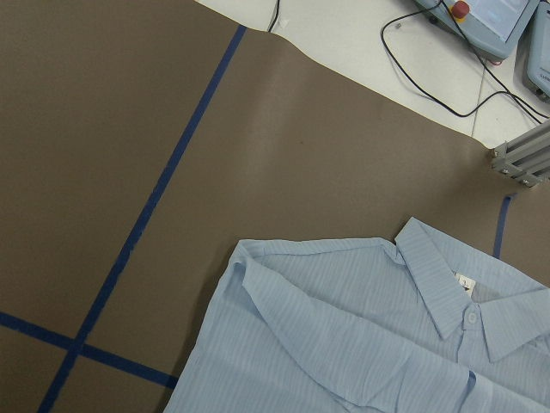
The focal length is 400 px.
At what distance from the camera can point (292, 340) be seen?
15.49 inches

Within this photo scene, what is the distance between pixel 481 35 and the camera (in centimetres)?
72.0

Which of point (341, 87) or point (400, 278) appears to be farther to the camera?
point (341, 87)

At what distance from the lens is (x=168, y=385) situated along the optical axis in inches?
13.96

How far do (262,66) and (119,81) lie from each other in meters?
0.165

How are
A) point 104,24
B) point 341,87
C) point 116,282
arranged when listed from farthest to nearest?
point 341,87 → point 104,24 → point 116,282

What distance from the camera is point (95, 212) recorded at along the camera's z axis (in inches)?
14.98

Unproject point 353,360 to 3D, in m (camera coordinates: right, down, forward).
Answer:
(0.079, 0.154, 0.404)

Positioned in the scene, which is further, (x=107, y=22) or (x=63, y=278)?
(x=107, y=22)

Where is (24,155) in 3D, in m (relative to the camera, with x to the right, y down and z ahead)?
(-0.238, -0.051, 0.378)

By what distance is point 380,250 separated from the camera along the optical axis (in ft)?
1.472

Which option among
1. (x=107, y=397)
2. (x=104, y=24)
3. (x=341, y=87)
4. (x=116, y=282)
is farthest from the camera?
(x=341, y=87)

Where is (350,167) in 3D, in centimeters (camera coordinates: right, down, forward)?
(8.8, -4.9, 47.2)

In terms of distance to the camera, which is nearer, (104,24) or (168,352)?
(168,352)

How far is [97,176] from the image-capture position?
39.1cm

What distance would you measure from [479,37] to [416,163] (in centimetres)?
38.4

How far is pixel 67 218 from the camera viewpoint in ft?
1.220

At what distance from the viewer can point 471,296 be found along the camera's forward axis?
464mm

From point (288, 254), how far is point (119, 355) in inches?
7.24

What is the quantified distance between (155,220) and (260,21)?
40.3cm

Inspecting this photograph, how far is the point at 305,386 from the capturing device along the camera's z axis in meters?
0.384

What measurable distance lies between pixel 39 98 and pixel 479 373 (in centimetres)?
54.7

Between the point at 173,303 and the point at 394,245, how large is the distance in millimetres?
248
